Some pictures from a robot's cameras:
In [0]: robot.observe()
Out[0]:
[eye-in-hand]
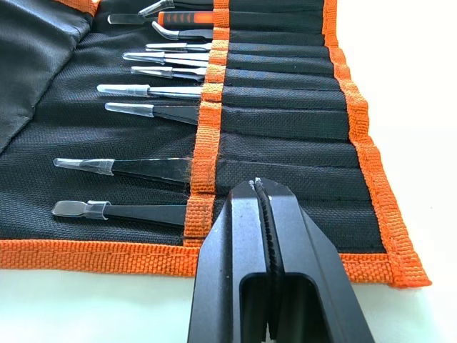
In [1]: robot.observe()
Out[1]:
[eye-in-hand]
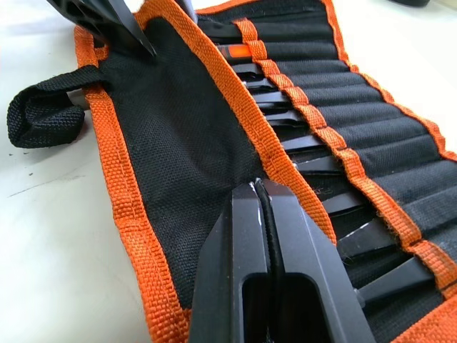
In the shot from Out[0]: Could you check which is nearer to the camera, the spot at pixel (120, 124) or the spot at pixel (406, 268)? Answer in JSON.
{"estimate": "spot at pixel (406, 268)"}
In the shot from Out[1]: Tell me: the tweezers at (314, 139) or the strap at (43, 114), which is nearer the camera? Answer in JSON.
{"estimate": "strap"}
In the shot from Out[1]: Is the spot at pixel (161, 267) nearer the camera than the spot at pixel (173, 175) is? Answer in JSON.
{"estimate": true}
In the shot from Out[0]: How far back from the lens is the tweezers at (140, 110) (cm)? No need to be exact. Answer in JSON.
{"estimate_cm": 13}
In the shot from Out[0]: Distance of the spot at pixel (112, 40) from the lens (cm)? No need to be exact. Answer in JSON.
{"estimate_cm": 17}
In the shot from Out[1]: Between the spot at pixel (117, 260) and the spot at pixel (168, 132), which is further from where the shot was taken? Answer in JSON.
{"estimate": "spot at pixel (168, 132)"}
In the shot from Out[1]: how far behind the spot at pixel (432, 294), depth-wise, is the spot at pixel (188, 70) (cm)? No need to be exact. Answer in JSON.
{"estimate_cm": 5}
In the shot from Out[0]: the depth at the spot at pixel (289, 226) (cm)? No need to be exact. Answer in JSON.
{"estimate_cm": 7}
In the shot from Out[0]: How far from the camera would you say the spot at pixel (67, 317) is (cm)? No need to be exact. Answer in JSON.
{"estimate_cm": 9}
